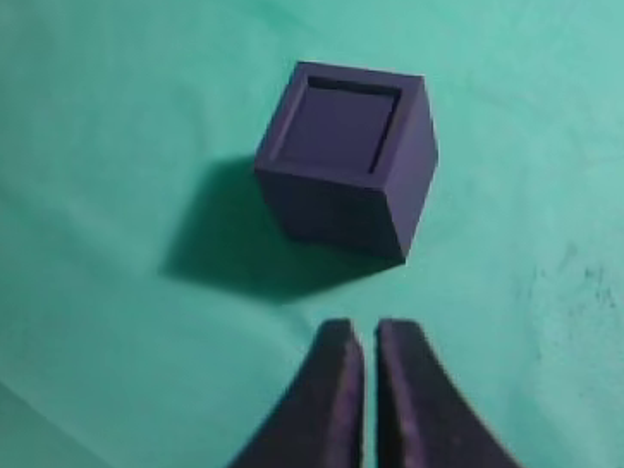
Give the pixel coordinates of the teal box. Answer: I don't see any teal box in this image.
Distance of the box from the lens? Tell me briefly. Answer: It's roughly 47.9 centimeters from the lens.
